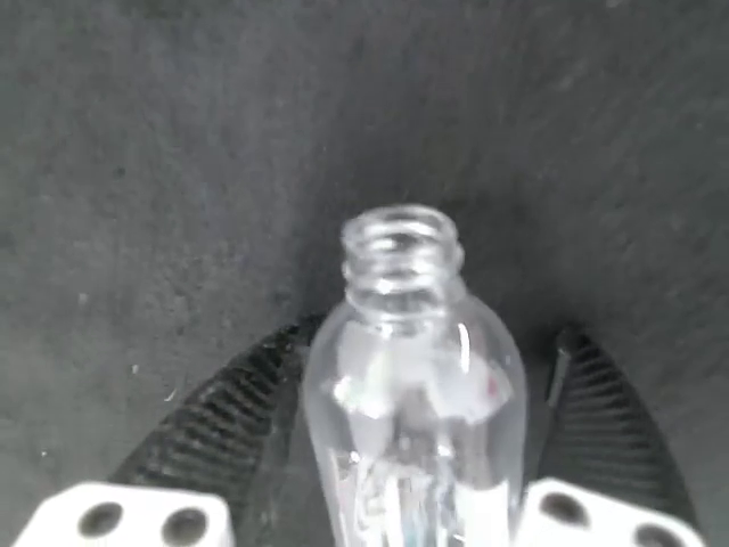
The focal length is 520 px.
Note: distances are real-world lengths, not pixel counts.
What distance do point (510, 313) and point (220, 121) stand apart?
68 millimetres

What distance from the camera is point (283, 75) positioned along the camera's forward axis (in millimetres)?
86

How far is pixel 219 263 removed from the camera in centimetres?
10.6

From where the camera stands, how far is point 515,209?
9.4 cm

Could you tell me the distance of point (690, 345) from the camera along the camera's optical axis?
4.23 inches

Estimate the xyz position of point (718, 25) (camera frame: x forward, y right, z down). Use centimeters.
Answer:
(7.8, 5.5, -3.7)

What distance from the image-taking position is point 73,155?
9.6cm

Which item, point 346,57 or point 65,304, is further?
point 65,304

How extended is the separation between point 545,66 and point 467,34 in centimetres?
1.3

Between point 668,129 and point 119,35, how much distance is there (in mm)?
92

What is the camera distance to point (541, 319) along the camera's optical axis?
0.351ft

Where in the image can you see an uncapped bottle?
[411, 388]

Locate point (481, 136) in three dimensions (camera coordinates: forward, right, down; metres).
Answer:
(0.088, 0.021, -0.023)

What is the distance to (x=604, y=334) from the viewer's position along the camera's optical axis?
0.108 m

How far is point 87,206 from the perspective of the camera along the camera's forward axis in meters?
0.101
